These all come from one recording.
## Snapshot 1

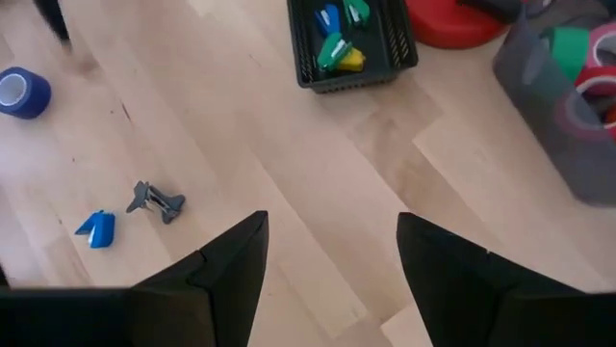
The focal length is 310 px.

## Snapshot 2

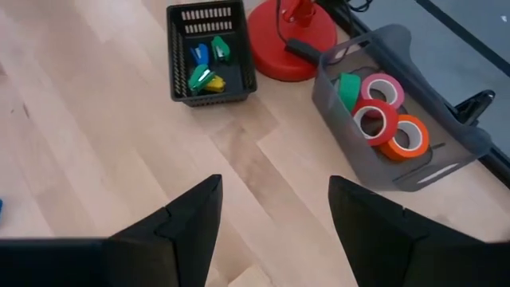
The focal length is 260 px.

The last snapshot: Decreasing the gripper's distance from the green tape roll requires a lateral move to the right.
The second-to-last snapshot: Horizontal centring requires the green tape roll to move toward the left.
